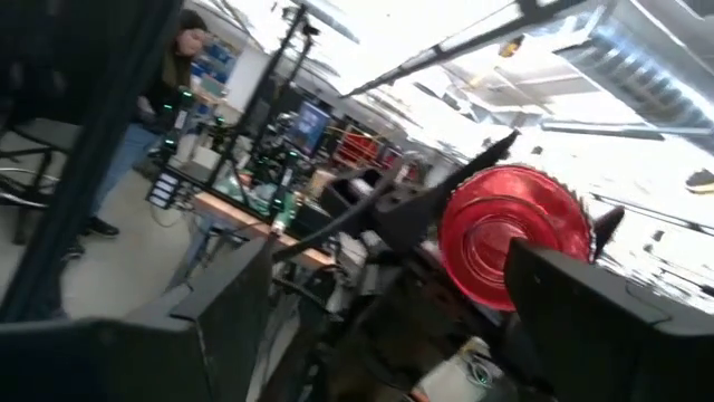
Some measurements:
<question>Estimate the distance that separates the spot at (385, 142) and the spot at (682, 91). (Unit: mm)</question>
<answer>about 3143 mm</answer>
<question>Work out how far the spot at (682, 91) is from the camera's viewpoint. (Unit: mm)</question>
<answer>about 2423 mm</answer>
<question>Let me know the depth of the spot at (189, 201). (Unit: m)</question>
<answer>about 1.833 m</answer>
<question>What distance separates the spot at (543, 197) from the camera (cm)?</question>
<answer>about 12.9 cm</answer>
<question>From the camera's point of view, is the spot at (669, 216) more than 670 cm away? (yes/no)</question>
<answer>no</answer>
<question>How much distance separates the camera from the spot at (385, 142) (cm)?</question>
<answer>about 500.1 cm</answer>
